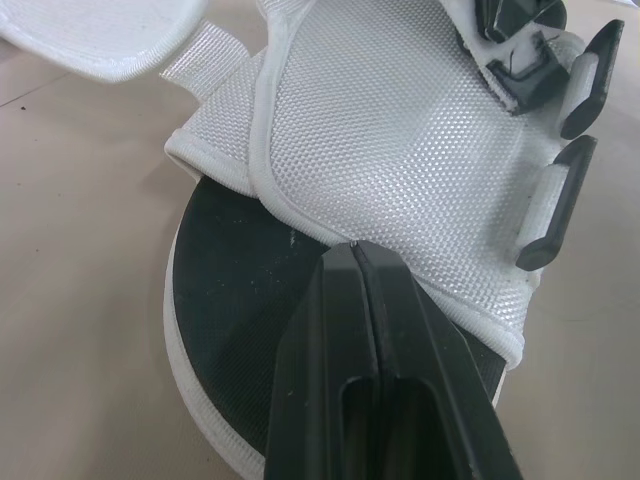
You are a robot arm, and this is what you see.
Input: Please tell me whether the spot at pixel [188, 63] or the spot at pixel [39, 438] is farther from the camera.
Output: Of the two, the spot at pixel [188, 63] and the spot at pixel [39, 438], the farther is the spot at pixel [188, 63].
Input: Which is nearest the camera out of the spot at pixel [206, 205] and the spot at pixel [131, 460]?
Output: In the depth comparison of the spot at pixel [206, 205] and the spot at pixel [131, 460], the closer one is the spot at pixel [131, 460].
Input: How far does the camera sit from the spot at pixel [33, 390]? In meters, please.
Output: By my estimate, the spot at pixel [33, 390] is 0.09 m from the camera.
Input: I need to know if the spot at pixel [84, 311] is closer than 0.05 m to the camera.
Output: nope
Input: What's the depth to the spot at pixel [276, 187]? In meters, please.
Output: From the lens, the spot at pixel [276, 187] is about 0.10 m away.
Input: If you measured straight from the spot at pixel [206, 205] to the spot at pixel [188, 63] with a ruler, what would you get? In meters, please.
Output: The vector from the spot at pixel [206, 205] to the spot at pixel [188, 63] has a length of 0.04 m.
